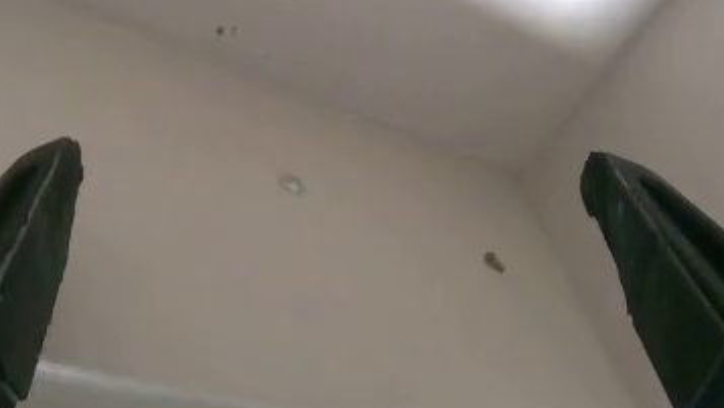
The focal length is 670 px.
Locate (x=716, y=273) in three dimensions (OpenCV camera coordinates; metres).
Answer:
(0.048, 0.009, 0.097)

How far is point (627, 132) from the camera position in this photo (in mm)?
237

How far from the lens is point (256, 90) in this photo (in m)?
0.23

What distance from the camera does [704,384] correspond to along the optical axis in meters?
0.10

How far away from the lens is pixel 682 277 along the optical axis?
0.325 feet

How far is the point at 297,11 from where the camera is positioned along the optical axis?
0.22 meters

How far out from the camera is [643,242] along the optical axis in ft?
0.35

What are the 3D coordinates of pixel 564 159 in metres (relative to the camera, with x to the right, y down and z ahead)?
(0.076, -0.017, 0.262)

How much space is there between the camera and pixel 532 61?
0.25 metres

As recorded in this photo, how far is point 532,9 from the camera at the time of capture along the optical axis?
0.24m

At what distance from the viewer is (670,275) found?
10.1 centimetres

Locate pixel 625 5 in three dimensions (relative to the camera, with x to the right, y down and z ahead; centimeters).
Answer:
(9.1, -6.9, 23.9)
